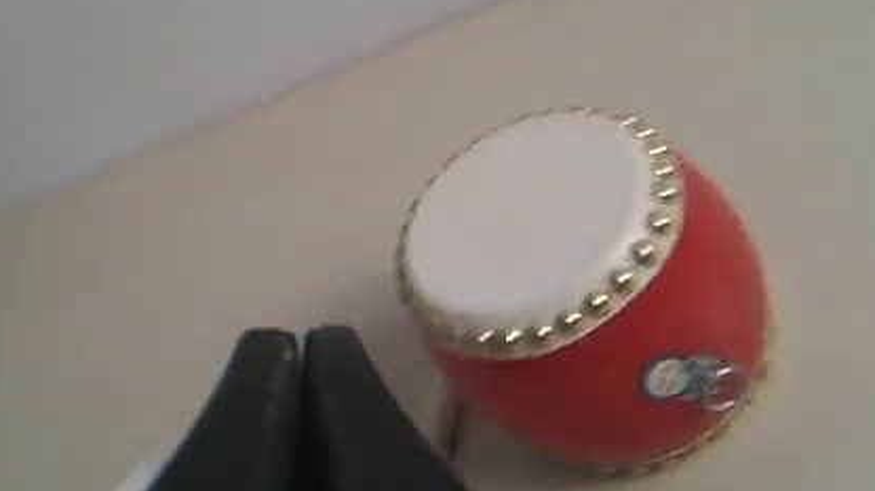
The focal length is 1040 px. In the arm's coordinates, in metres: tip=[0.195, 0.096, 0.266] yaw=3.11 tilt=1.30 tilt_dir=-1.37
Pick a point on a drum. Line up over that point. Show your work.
Drum: pixel (589, 289)
Where the gripper would land: below the picture
Gap right in the picture ~ -0.027 m
Gap up in the picture ~ 0.168 m
Picture right, in the arm's axes = (cos(yaw), sin(yaw)) = (cos(3.11), sin(3.11)) = (-1.000, 0.032)
Picture up, in the arm's axes = (-sin(yaw), cos(yaw)) = (-0.032, -1.000)
Move = gap right * picture right + gap up * picture up = -0.027 * (-1.000, 0.032) + 0.168 * (-0.032, -1.000) = (0.022, -0.169) m
Target = tip + move = (0.195, 0.096) + (0.022, -0.169) = (0.217, -0.073) m
Distance to move = sqrt(0.022**2 + (-0.169)**2) = 0.170 m
Lined up before moving (within 0.02 m)? 0.170 >= 0.02, so no
